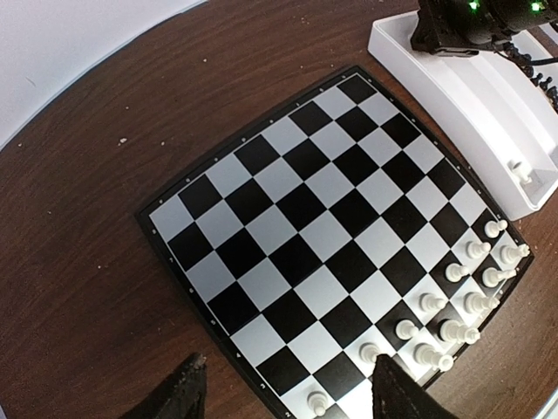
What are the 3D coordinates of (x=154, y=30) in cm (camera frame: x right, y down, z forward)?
(-19.6, -27.7, 34.5)

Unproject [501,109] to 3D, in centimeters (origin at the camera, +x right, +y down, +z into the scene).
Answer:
(25.6, -12.8, 26.8)

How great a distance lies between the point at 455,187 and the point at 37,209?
46.9cm

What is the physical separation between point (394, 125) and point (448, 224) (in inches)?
4.26

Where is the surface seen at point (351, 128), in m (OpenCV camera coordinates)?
(0.061, -0.084, 0.264)

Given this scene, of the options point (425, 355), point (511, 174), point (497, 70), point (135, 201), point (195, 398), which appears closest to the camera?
point (195, 398)

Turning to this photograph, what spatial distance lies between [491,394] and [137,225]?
0.388 meters

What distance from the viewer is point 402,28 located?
29.9 cm

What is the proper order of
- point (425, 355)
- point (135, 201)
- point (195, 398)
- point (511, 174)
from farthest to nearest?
point (135, 201), point (511, 174), point (425, 355), point (195, 398)

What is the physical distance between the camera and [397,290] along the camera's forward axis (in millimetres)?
222

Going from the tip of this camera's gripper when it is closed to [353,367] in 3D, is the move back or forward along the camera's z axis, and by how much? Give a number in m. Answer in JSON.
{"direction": "forward", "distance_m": 0.114}

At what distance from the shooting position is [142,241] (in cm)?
25.8

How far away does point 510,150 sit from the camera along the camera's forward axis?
26.8cm

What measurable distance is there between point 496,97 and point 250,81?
0.292 m

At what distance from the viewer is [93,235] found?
0.858 ft

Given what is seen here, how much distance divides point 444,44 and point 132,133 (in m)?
0.338

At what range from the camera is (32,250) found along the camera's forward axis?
26.0 centimetres

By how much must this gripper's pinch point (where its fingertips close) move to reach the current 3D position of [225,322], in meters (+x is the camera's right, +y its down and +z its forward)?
(-0.050, 0.030, 0.128)

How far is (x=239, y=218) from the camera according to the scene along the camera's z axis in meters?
0.244

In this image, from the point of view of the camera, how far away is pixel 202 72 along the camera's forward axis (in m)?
0.312

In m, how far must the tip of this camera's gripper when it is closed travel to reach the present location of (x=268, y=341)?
0.131

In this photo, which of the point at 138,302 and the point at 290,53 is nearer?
the point at 138,302

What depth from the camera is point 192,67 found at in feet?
1.036

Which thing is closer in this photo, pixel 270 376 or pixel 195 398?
pixel 195 398

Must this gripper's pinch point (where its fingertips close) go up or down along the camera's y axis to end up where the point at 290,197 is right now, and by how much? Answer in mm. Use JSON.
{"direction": "up", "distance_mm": 70}

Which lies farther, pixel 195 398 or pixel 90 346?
pixel 90 346

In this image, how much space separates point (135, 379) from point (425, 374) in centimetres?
25.9
